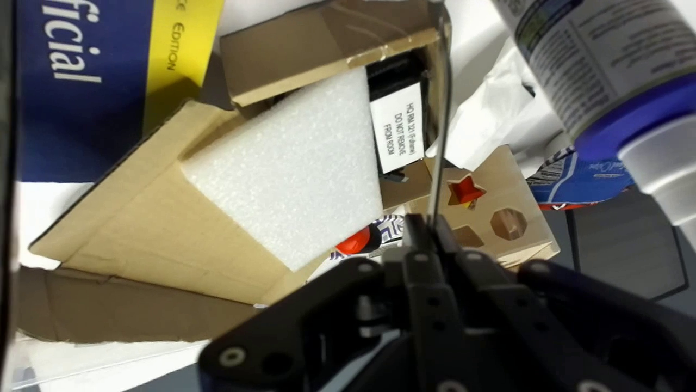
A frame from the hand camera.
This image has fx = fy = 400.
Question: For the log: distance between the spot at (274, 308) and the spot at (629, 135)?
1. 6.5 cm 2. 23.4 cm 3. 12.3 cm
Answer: 3

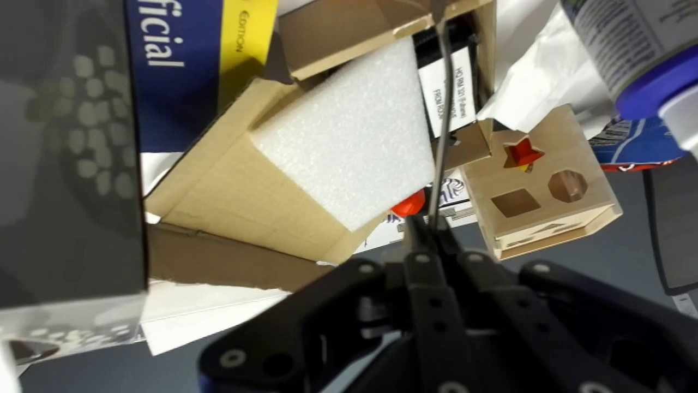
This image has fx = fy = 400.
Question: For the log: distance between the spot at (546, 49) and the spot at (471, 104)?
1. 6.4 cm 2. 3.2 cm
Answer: 1

